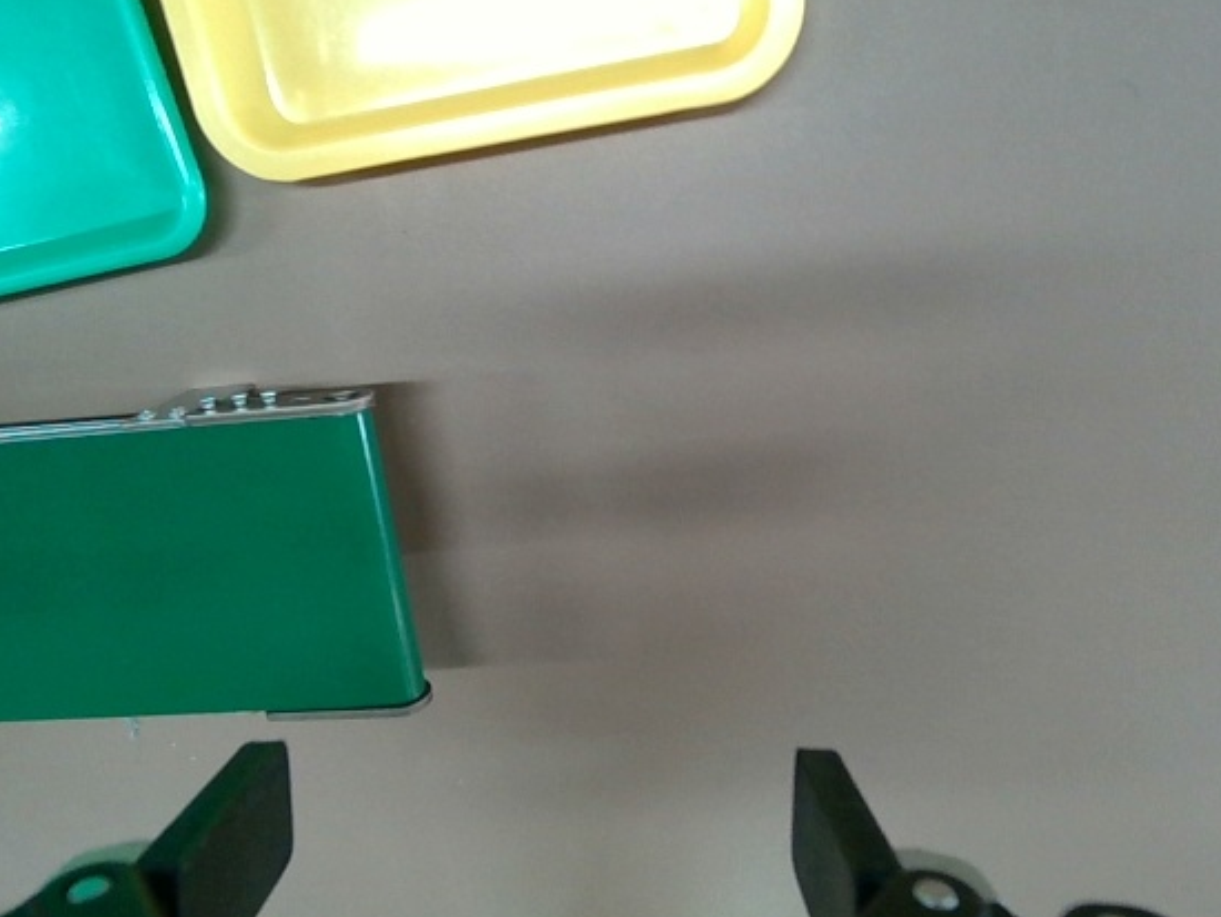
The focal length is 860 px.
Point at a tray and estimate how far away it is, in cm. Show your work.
Pixel: (342, 43)
Edges: (178, 49), (789, 49)
Apparent span = 789 − 178 = 611 px
Actual span ≈ 26.0 cm
Distance from the camera = focal length × actual span / apparent span = 860 × 26.0 / 611 = 36.6 cm
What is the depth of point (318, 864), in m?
0.555
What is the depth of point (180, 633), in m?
0.417
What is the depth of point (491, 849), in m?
0.540
